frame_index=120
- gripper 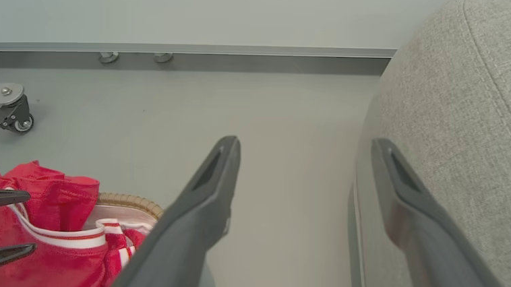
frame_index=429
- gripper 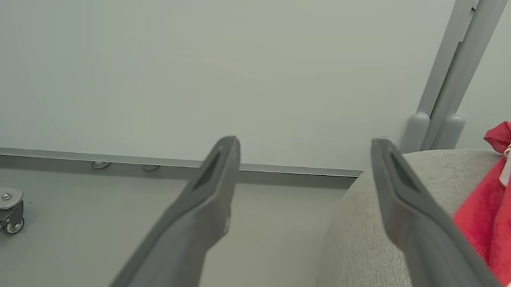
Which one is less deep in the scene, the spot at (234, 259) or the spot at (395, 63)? The spot at (395, 63).
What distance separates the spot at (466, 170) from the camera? 12.0 inches.
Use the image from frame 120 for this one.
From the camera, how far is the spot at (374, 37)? 21.0 inches.
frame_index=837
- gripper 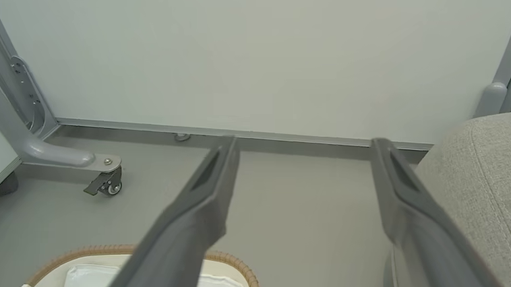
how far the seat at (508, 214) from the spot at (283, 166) 20.8 inches.
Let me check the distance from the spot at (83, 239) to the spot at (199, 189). 26.2 inches.
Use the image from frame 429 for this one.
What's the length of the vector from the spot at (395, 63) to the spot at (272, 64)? 8.3 inches.
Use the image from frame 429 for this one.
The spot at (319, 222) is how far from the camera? 26.7 inches.
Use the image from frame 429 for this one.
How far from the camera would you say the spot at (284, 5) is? 19.3 inches.
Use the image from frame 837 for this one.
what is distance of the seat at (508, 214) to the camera 9.5 inches.
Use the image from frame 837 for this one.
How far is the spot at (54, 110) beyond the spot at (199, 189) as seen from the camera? 28.4 inches.
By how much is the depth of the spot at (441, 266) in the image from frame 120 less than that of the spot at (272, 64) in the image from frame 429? 19.3 inches.
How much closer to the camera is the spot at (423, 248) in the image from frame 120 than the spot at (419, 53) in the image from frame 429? 17.7 inches.
